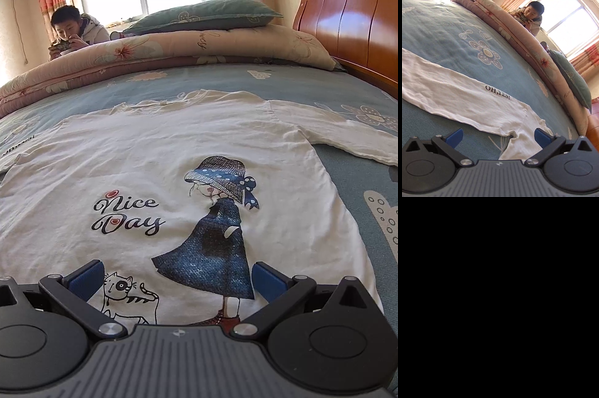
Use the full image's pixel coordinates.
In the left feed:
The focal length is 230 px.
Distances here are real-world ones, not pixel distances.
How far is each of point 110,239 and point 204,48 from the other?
34.74 inches

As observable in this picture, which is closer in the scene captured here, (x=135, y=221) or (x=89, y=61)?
(x=135, y=221)

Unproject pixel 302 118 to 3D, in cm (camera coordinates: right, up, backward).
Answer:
(17.1, 13.2, -33.0)

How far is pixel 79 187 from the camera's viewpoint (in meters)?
0.240

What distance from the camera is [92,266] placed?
4.26 inches

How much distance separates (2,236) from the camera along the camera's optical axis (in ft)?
0.608

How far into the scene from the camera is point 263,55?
2.602 feet

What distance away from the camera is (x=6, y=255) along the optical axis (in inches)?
6.56

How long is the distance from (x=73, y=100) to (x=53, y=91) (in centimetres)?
44.2

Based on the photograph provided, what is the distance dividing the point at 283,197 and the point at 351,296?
0.446ft

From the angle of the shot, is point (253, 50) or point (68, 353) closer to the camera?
point (68, 353)

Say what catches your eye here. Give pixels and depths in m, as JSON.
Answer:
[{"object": "white long-sleeved shirt", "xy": [156, 159], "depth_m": 0.266}, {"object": "bed", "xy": [355, 214], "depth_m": 0.180}]

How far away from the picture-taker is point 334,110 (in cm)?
38.4

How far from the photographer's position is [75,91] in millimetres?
794

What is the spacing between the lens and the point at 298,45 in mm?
739

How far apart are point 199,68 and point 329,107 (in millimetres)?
542

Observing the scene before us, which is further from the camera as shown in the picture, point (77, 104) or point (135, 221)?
point (77, 104)

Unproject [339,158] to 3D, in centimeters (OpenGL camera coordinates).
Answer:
(17.7, 5.2, -24.4)
